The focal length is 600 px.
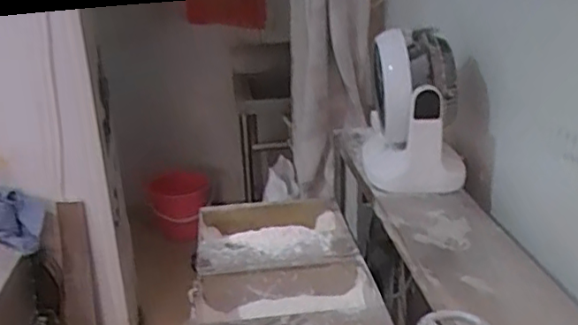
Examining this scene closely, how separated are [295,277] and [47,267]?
97.5 cm

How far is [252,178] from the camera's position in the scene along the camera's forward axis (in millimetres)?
2953

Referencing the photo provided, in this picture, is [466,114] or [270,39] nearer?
[466,114]

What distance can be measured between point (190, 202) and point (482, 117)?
73.42 inches

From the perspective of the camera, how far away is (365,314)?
2.870 feet

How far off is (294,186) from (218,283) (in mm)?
1135

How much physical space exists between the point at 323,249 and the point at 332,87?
2.716ft

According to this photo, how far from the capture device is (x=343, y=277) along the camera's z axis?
1.063 metres

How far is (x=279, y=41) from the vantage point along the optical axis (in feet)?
7.855

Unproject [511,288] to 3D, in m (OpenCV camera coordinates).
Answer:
(0.316, 0.179, 0.851)

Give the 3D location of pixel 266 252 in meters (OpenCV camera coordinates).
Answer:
(-0.040, 0.158, 1.056)

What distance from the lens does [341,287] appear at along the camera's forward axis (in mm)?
1070

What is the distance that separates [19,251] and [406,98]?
1.152m

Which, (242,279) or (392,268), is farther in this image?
(392,268)

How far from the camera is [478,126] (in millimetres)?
1137

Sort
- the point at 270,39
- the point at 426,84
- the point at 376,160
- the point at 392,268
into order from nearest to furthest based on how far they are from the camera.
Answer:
the point at 426,84 < the point at 376,160 < the point at 392,268 < the point at 270,39

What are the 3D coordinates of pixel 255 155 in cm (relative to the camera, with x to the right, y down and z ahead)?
(-15.4, -3.1, 278.9)

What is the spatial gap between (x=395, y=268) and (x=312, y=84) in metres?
0.575

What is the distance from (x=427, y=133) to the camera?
1.056 m

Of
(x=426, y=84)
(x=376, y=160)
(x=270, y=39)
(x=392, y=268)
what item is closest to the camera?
(x=426, y=84)

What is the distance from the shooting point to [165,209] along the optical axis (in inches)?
108.81

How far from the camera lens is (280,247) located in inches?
43.26
